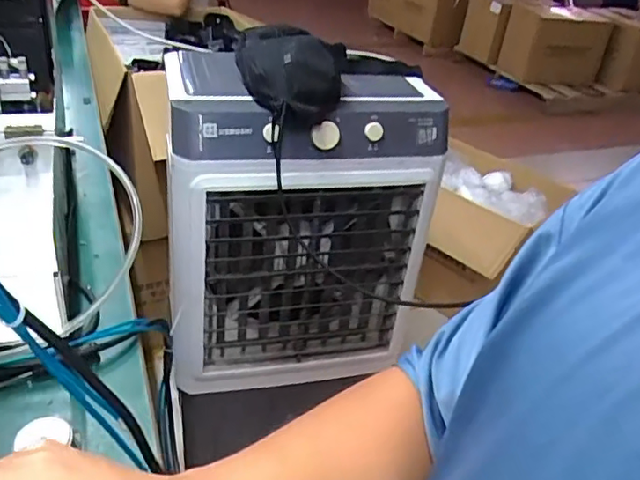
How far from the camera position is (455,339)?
0.392m

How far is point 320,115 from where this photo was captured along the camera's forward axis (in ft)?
2.502

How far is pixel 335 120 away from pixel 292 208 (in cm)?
14.1

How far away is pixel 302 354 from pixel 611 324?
786 mm

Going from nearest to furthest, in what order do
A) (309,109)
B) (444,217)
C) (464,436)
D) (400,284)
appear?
(464,436) → (309,109) → (400,284) → (444,217)

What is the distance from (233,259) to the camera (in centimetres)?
85.1

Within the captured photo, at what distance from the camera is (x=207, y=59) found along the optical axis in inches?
35.17

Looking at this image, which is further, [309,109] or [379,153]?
[379,153]

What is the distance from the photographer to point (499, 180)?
5.658 feet

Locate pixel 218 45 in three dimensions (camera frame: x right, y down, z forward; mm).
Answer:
(-219, -421, 1216)

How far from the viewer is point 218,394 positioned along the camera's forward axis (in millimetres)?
998

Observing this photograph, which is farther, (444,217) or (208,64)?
(444,217)

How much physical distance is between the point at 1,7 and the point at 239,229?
16.34 inches

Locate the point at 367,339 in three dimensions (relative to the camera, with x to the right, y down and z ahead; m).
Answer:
(0.082, 0.172, 1.026)

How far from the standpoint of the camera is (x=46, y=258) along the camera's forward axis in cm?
66.0

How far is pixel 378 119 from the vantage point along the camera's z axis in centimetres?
80.0

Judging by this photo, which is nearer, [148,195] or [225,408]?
[225,408]

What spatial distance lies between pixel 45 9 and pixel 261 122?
0.303 m

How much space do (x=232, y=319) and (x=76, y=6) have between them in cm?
107.0

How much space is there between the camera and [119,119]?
105.3 centimetres

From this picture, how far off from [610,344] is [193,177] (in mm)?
609

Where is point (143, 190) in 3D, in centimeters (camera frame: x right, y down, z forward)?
(-36.3, -10.2, 117.0)

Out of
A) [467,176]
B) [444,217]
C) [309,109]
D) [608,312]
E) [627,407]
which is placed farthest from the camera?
[467,176]
